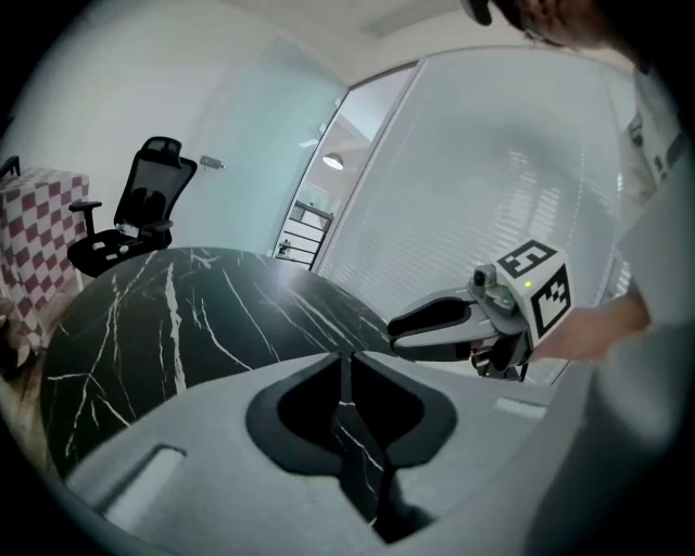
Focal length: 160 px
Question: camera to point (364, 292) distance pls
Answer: Maybe 73.9 cm.

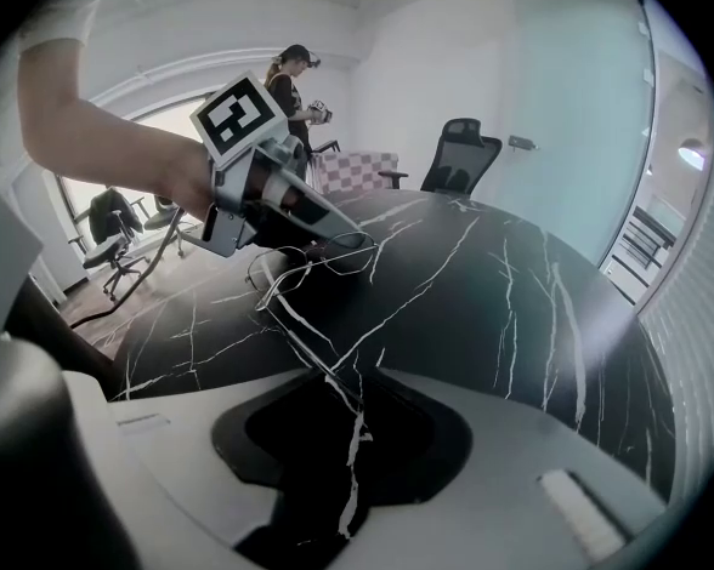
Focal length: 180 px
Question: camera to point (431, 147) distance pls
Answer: Maybe 143.5 cm.

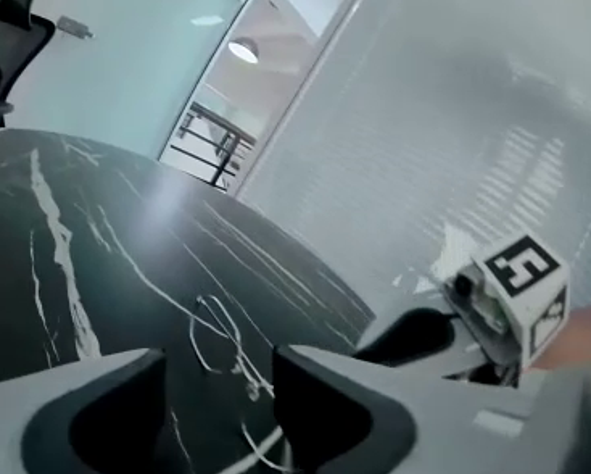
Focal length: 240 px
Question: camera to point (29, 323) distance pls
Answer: Maybe 8.1 cm.

